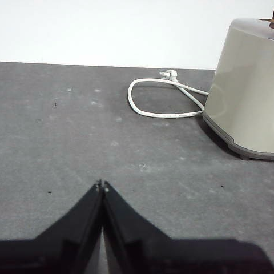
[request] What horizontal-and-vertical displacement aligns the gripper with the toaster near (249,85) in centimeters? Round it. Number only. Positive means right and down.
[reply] (20, -1)
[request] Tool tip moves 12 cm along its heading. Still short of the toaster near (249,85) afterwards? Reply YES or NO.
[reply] YES.
